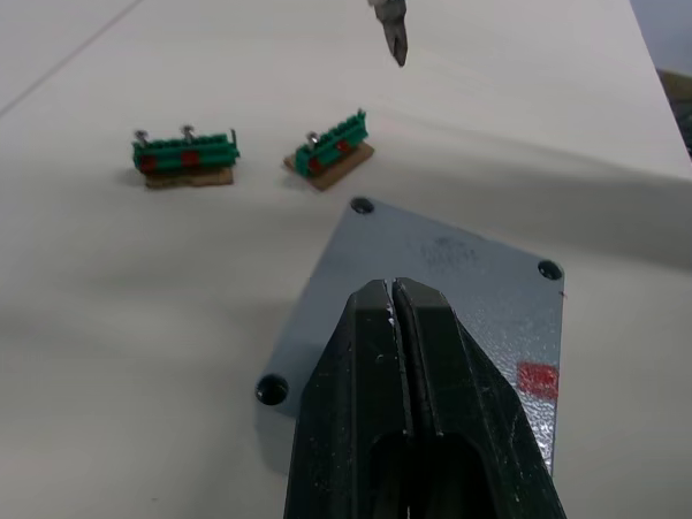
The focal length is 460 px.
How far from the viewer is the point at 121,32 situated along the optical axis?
288mm

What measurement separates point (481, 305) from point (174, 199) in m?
0.15

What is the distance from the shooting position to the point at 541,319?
13.2cm

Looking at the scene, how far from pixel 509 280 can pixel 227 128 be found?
174 mm

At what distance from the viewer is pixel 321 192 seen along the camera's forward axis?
225 millimetres

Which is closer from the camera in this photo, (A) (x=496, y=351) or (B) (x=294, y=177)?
(A) (x=496, y=351)

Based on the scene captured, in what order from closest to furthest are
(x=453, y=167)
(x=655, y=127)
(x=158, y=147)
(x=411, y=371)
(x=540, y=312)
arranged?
(x=411, y=371) < (x=540, y=312) < (x=158, y=147) < (x=453, y=167) < (x=655, y=127)

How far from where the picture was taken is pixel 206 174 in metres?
0.22

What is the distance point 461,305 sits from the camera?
0.425 feet

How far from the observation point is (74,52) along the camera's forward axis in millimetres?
270

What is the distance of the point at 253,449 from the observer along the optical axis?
149 millimetres

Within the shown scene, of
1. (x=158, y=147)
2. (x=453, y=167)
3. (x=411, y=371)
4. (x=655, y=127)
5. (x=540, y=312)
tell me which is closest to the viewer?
(x=411, y=371)

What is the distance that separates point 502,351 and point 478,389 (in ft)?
0.21

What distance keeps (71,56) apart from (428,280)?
0.864 ft

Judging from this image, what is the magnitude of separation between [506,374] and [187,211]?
0.505 ft

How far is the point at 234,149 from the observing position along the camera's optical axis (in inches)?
8.65

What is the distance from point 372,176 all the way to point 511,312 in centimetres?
12.5

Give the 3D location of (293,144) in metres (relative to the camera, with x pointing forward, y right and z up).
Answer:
(0.243, -0.029, 0.062)

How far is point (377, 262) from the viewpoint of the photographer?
13.3cm

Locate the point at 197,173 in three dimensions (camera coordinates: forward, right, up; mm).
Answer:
(218, -72, 42)

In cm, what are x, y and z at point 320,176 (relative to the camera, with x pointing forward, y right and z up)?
(22.8, -1.3, 4.2)

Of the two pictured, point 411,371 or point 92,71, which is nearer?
point 411,371
